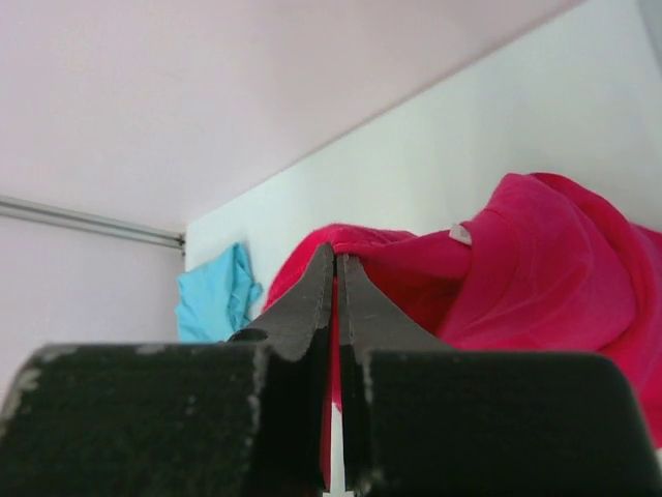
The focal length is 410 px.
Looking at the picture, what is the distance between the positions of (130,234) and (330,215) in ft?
1.37

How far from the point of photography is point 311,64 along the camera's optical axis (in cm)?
44.9

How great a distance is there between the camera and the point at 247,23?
1.308 ft

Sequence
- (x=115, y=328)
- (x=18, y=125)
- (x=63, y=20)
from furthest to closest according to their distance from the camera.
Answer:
(x=115, y=328)
(x=18, y=125)
(x=63, y=20)

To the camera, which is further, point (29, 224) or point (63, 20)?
point (29, 224)

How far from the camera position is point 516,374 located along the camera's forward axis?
0.123ft

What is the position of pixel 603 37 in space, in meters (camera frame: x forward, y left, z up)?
(0.423, -0.283, 0.226)

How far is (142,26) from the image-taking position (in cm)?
39.1

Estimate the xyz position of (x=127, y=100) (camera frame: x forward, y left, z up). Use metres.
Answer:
(0.470, 0.244, 0.177)

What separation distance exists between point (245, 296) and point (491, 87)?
0.50m

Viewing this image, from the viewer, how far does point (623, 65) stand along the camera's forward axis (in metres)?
0.41

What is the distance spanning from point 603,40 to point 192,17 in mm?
423

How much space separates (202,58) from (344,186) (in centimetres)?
27.3

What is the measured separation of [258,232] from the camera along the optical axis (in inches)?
29.12

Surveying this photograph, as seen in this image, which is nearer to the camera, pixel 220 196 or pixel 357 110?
pixel 357 110

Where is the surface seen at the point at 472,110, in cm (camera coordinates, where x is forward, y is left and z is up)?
(51.0, -17.3, 18.0)

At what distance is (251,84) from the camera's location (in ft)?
1.53

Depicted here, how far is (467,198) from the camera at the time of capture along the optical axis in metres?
0.49

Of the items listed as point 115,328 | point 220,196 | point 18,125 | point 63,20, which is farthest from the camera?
point 115,328

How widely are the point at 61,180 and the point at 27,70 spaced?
207mm

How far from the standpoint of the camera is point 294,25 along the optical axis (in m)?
0.41
